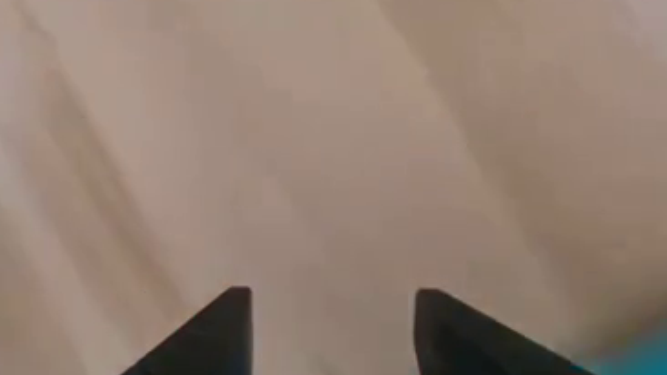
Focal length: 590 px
Prompt: Would the point at [585, 208] be more than 0.065 m from the camera in this shot?
Response: Yep.

Prompt: Would the point at [381, 128] be more than 0.3 m from the camera in this shot?
Response: Nope.

Prompt: Would the point at [161, 250] be more than 0.093 m from the camera in this shot?
Response: Yep.

Prompt: Would the point at [254, 6] be more than 0.08 m from the camera in this shot?
Response: Yep.

Prompt: Would the point at [503, 250] be more than 0.3 m from the camera in this shot?
Response: Nope.

Prompt: Would the point at [509, 239] be more than 0.07 m from the camera in this shot?
Response: Yep.

